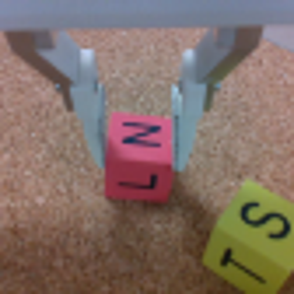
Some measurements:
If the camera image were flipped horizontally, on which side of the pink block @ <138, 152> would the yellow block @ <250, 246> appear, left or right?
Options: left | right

left

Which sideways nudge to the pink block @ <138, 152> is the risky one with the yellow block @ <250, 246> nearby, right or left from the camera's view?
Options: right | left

right

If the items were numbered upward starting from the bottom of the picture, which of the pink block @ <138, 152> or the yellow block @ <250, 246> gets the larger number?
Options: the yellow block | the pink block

the pink block

